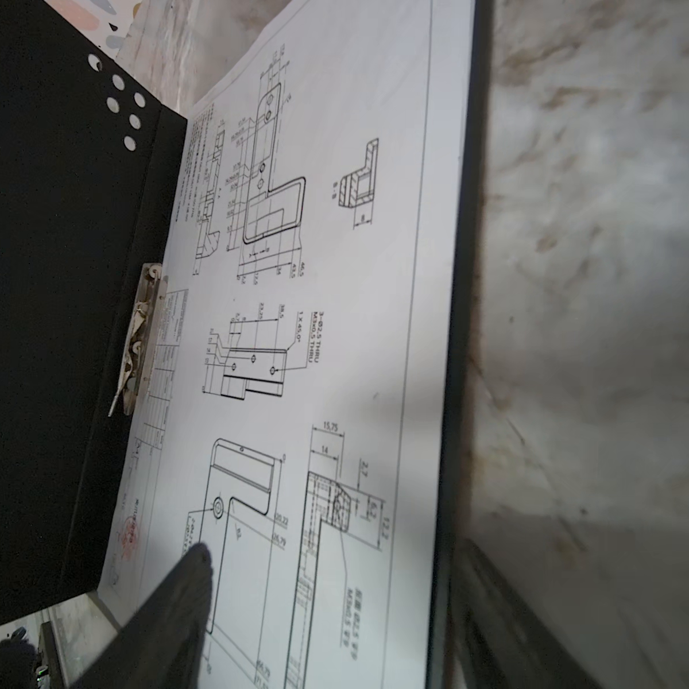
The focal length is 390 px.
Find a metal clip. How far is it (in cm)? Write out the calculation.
Pixel: (138, 334)
Edges: (121, 411), (154, 263)
Size in the image = sqrt((154 - 121)**2 + (411 - 263)**2) = 152 px
Real size ~ 9.6 cm
Distance from the camera = focal length * real size / size in the image = 390 * 9.6 / 152 = 24.6 cm
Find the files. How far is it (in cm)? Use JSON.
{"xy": [328, 300], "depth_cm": 14.1}
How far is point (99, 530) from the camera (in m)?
0.253
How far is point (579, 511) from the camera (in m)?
0.079
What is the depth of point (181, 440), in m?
0.215
